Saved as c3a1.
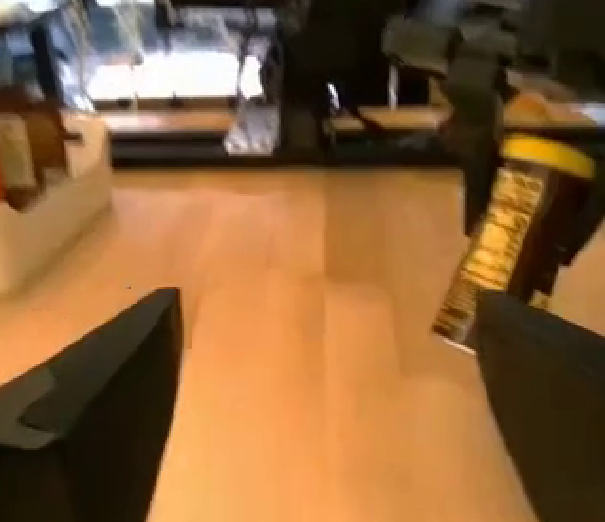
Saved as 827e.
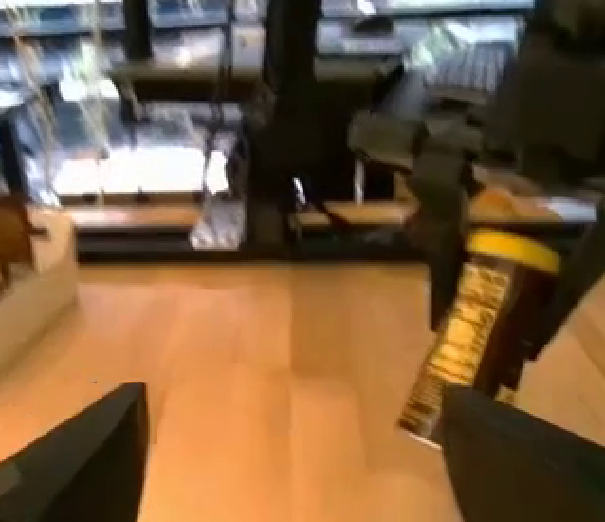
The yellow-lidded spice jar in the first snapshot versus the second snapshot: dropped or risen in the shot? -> risen
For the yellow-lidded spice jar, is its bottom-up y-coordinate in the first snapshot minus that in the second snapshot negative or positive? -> positive
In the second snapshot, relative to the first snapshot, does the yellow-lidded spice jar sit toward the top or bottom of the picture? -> bottom
